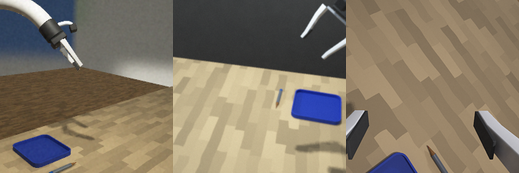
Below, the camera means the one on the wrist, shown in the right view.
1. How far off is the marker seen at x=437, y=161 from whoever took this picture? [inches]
Around 16.1in.
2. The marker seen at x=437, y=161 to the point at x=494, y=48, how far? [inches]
Around 16.1in.
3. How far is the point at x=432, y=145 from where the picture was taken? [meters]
Around 0.426m.
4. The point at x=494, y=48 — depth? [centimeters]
Around 61.6cm.
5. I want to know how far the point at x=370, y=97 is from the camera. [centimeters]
Around 40.4cm.
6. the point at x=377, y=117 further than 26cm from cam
Yep.
